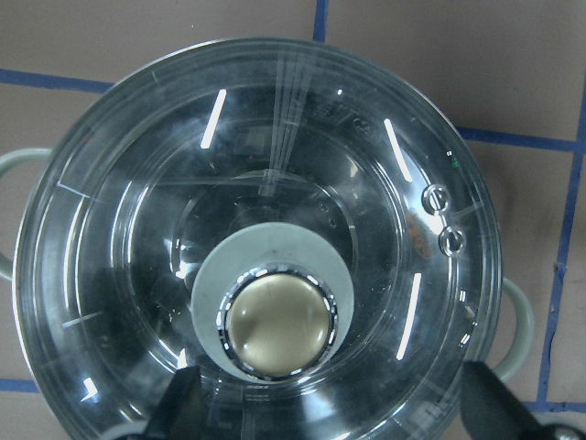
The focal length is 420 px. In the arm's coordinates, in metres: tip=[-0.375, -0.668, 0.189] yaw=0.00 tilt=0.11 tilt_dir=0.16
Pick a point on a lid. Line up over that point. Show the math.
Lid: pixel (153, 272)
Where the gripper would land: (325, 365)
Error right in the picture ~ -0.090 m
Error up in the picture ~ 0.016 m
Picture right, in the arm's axes = (cos(yaw), sin(yaw)) = (cos(0.00), sin(0.00)) = (1.000, 0.000)
Picture up, in the arm's axes = (-sin(yaw), cos(yaw)) = (0.000, 1.000)
Move = error right * picture right + error up * picture up = -0.090 * (1.000, 0.000) + 0.016 * (0.000, 1.000) = (-0.090, 0.016) m
New position = tip + move = (-0.375, -0.668) + (-0.090, 0.016) = (-0.465, -0.652) m
Length of the move = sqrt((-0.090)**2 + 0.016**2) = 0.091 m
Lined up already (within 0.02 m)? 0.091 >= 0.02, so no
